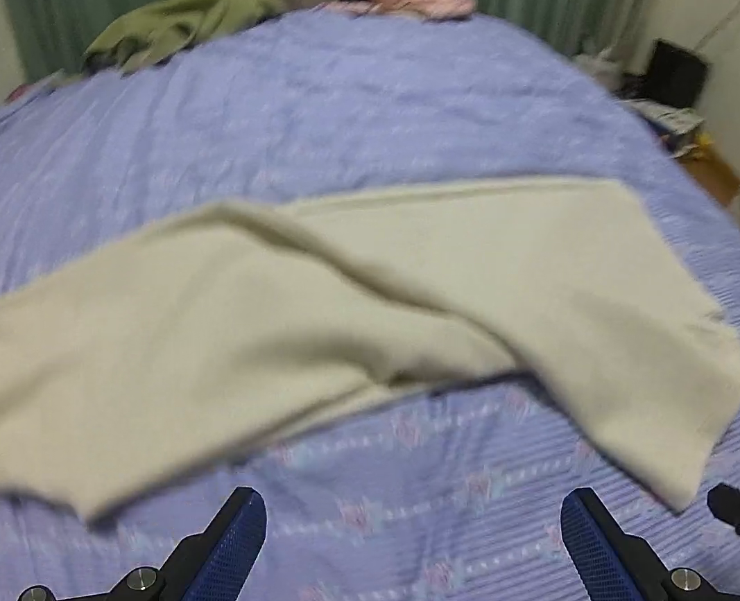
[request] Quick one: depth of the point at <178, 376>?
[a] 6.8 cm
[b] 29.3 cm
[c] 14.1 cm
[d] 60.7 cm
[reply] [b]
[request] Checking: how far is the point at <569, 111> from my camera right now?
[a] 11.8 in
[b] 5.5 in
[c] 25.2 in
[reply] [c]
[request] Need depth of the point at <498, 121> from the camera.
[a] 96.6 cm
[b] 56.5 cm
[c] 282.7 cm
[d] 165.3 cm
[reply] [b]
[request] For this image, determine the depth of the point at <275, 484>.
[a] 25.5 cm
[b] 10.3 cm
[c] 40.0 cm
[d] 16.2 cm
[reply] [a]
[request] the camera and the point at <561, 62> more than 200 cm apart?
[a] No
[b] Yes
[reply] [a]
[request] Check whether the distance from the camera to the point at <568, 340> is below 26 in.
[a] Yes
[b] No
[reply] [a]
